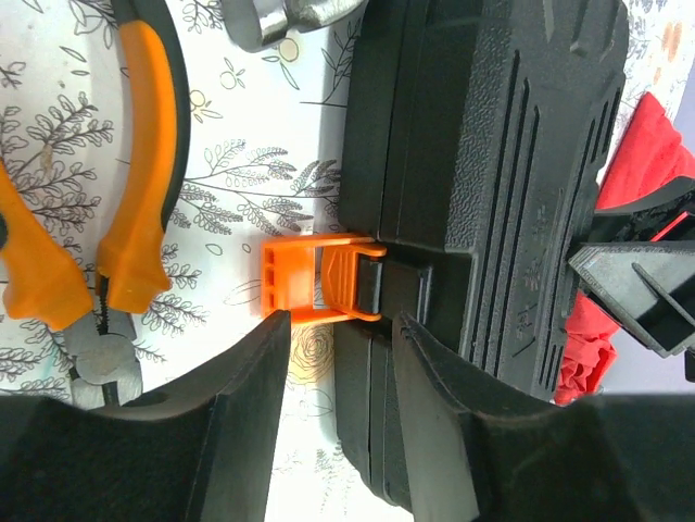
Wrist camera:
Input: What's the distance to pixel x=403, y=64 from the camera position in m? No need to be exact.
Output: 0.15
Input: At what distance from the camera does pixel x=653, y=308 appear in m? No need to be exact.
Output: 0.23
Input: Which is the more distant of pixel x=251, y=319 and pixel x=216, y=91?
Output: pixel x=251, y=319
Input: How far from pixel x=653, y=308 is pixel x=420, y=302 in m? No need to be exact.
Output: 0.16
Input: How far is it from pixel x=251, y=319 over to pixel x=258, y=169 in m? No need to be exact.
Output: 0.06
